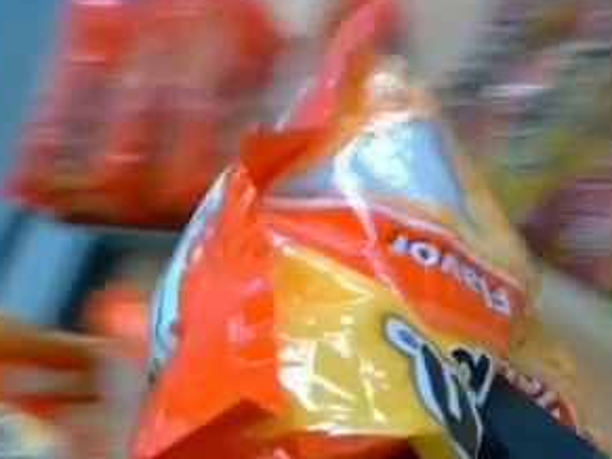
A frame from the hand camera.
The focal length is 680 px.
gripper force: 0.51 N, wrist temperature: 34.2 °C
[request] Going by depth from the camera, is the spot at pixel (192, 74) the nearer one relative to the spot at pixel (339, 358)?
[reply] No.
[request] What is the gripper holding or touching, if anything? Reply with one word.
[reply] Packet
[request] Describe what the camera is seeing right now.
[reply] A shiny orange and yellow plastic packet fills the middle of the view, with part of its printing upside down. Behind it are blurry red packaging at the upper left, other multicoloured items on the right and something blue-grey on the left.
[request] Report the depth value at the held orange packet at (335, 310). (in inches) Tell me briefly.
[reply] It's 3.0 in away.
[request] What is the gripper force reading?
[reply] 0.51 N
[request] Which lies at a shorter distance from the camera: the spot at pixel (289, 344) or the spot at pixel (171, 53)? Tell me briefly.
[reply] The spot at pixel (289, 344) is the nearer one.
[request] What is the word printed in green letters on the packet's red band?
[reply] The letters are white, not green; it says "Flavor".
